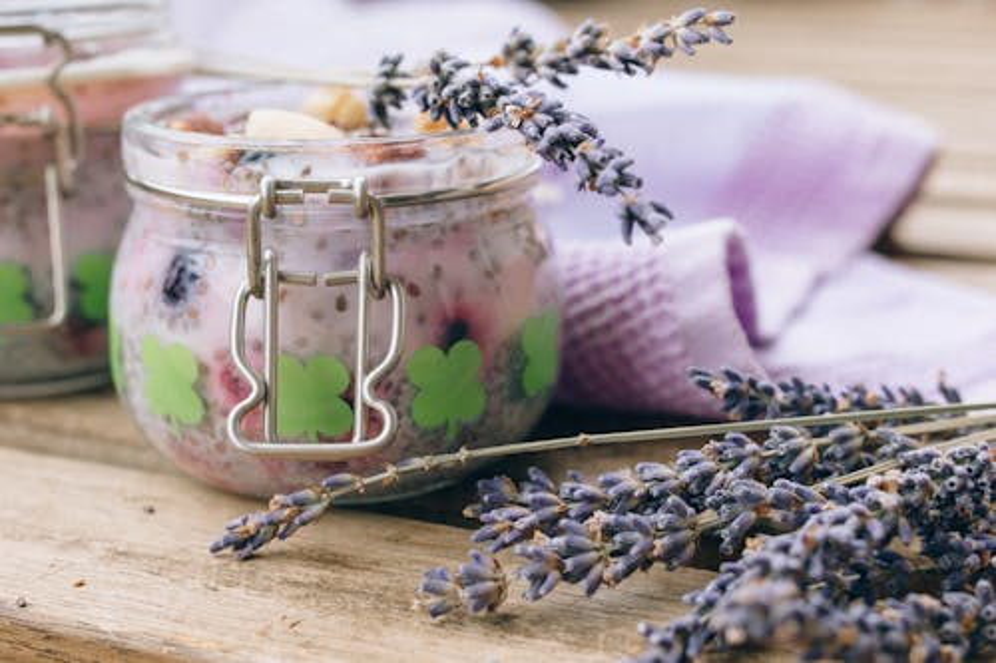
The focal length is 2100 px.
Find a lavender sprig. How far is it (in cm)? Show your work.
Location: (343, 486)
Endpoints: (212, 546), (989, 403)
Size in the image = √((989 − 212)² + (546 − 403)²) = 790 px
Real size ≈ 14.3 cm
Distance = focal length × real size ÷ size in the image = 2100 × 14.3 ÷ 790 = 38.0 cm
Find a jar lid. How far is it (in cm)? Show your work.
Location: (305, 160)
Endpoints: (126, 140), (536, 168)
Size in the image = √((536 − 126)² + (168 − 140)²) = 411 px
Real size ≈ 7.9 cm
Distance = focal length × real size ÷ size in the image = 2100 × 7.9 ÷ 411 = 40.4 cm
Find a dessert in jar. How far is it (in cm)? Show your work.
Location: (327, 289)
Endpoints: (120, 253), (558, 325)
Size in the image = √((558 − 120)² + (325 − 253)²) = 444 px
Real size ≈ 8.5 cm
Distance = focal length × real size ÷ size in the image = 2100 × 8.5 ÷ 444 = 40.2 cm
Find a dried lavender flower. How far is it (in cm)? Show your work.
Location: (546, 114)
Endpoints: (371, 94), (726, 42)
Size in the image = √((726 − 371)² + (94 − 42)²) = 359 px
Real size ≈ 6.4 cm
Distance = focal length × real size ÷ size in the image = 2100 × 6.4 ÷ 359 = 37.4 cm
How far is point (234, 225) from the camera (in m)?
0.404
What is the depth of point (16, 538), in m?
0.407
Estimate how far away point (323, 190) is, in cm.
38.2
